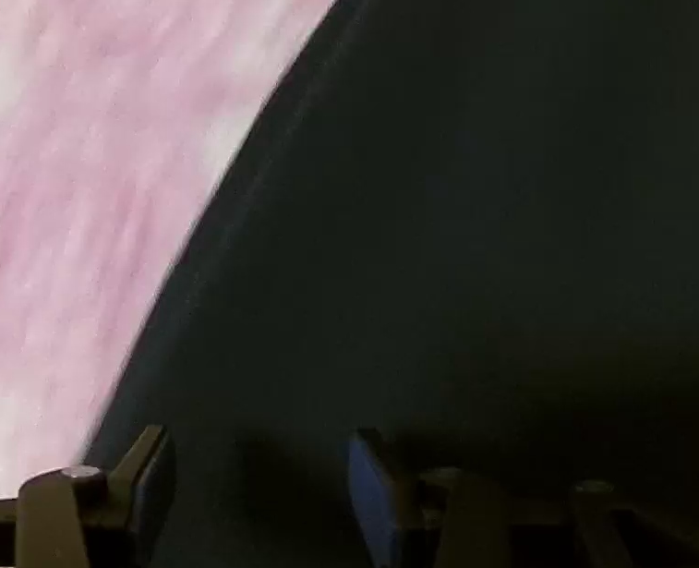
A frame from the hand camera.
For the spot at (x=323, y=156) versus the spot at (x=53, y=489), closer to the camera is the spot at (x=53, y=489).
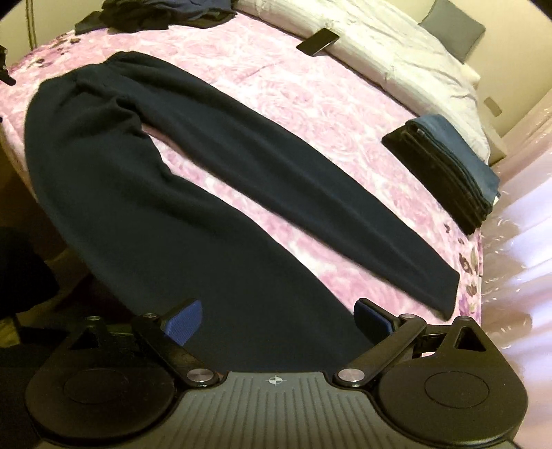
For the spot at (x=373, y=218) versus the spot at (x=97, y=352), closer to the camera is the spot at (x=97, y=352).
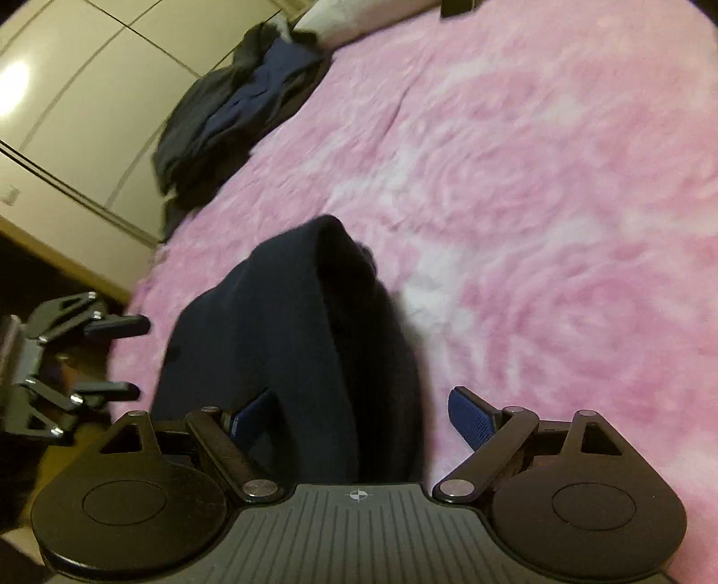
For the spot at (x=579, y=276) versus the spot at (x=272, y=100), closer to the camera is the spot at (x=579, y=276).
